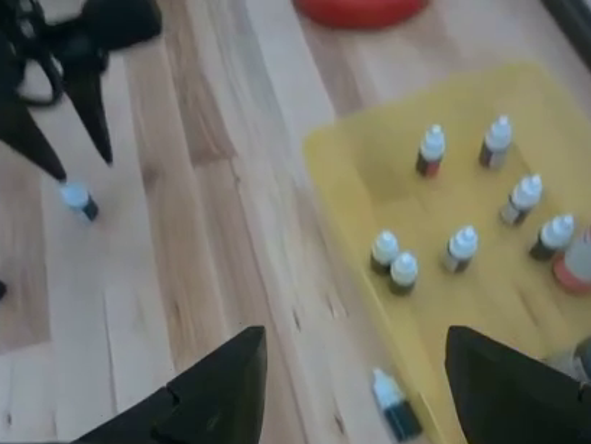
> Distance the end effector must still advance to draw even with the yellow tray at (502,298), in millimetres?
~211 mm
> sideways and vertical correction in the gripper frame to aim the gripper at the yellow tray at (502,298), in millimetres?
right 125 mm, then down 86 mm
